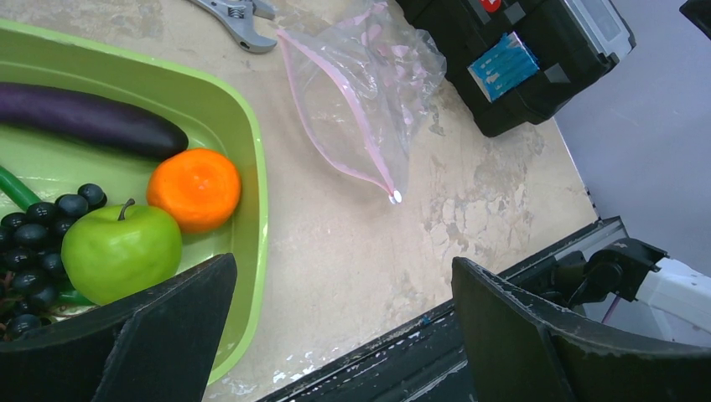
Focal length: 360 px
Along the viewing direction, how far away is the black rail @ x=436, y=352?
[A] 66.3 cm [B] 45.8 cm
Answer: B
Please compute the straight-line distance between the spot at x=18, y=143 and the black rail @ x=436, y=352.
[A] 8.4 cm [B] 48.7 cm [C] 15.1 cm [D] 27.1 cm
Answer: B
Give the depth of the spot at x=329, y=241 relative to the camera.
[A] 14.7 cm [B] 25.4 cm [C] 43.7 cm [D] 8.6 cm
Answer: C
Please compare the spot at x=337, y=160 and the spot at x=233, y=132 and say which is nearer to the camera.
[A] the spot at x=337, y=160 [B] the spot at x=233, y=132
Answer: B
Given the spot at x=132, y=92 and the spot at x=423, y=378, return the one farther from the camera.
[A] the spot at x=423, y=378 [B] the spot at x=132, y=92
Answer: A
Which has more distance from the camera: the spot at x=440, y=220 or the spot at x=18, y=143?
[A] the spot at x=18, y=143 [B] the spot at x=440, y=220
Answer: B
